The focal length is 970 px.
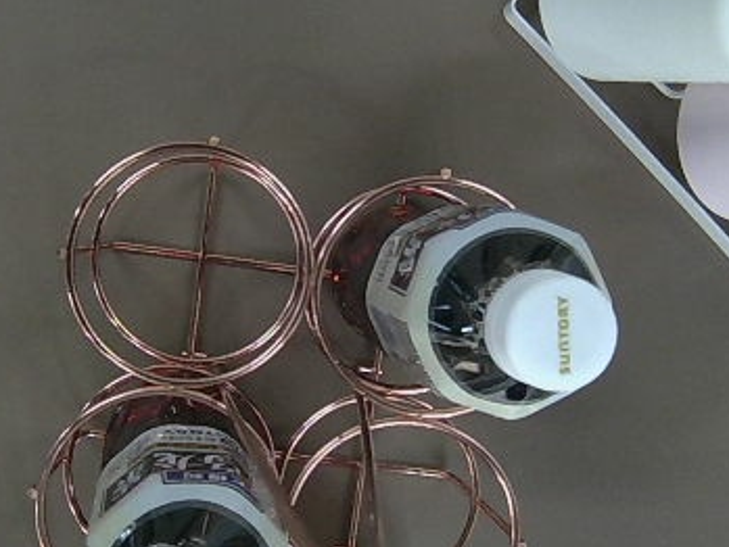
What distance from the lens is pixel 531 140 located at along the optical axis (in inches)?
18.48

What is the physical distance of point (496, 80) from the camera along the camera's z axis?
466 mm

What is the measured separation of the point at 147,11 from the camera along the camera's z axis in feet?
1.459

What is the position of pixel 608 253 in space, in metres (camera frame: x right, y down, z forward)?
(0.117, -0.009, 0.476)

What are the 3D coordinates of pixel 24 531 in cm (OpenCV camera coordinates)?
(-15.9, 12.0, 44.4)

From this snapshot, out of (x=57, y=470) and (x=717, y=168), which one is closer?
(x=717, y=168)

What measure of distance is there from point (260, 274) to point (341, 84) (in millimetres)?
97

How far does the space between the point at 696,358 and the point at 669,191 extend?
82 mm

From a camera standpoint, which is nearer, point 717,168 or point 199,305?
point 717,168

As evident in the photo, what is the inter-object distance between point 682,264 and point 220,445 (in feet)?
0.857

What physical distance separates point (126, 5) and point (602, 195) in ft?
0.791

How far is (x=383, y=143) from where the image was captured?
460 millimetres

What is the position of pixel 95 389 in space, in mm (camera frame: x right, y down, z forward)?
(-126, 54, 446)

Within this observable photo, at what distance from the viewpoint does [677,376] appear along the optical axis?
1.578 ft

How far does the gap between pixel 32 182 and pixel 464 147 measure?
202mm

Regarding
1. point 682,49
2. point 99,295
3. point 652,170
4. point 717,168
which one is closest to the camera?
point 682,49

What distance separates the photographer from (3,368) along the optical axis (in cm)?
44.0

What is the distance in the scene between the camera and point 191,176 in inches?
17.69

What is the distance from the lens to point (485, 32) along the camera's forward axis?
0.465 metres

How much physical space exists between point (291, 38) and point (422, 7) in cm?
6.4

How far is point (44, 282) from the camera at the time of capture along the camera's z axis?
44.2 centimetres

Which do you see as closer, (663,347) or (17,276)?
(17,276)

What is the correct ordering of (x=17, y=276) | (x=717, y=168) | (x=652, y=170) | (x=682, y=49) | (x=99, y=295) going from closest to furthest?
(x=682, y=49)
(x=717, y=168)
(x=99, y=295)
(x=17, y=276)
(x=652, y=170)
